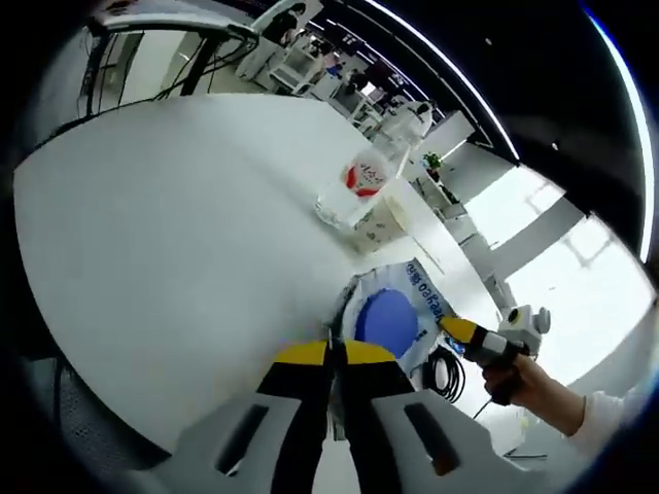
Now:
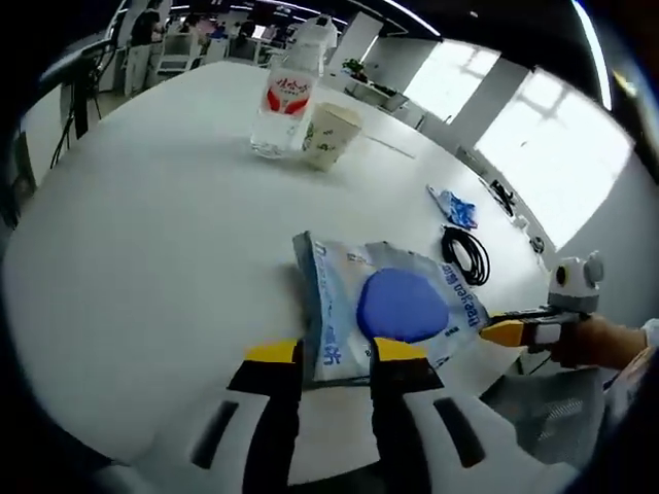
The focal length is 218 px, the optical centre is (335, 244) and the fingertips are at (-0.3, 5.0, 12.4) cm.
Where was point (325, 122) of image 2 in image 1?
[382, 216]
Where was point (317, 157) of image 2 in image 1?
[362, 241]
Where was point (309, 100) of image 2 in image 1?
[378, 192]
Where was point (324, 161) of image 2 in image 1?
[366, 247]
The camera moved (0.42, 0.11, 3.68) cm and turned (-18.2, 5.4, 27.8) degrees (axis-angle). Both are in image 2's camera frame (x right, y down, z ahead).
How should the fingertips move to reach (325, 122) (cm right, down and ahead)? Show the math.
In image 1: (382, 216)
Lens distortion: too large to triangulate
Depth by eye ≈ 22.8 cm
Right of the camera ≈ -1.2 cm
Down from the camera ≈ -14.4 cm
Offset = (right, down, depth) - fingertips = (-1.2, -14.4, 22.8) - (-0.3, 5.0, 12.4) = (-0.9, -19.4, 10.4) cm
Would closing now pinch that exact spot? no
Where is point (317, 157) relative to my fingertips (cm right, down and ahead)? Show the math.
In image 1: (362, 241)
Lens distortion: small
With the camera's turn undone = (362, 241) rotated by (18.2, -5.4, -27.8) degrees = (321, 164)
Shift in y = 164 - 157 = 7 px, too small to triangulate
Depth by eye ≈ 26.2 cm
Right of the camera ≈ -2.3 cm
Down from the camera ≈ -11.1 cm
Offset = (right, down, depth) - fingertips = (-2.3, -11.1, 26.2) - (-0.3, 5.0, 12.4) = (-2.0, -16.1, 13.8) cm
Would closing now pinch that exact spot? no
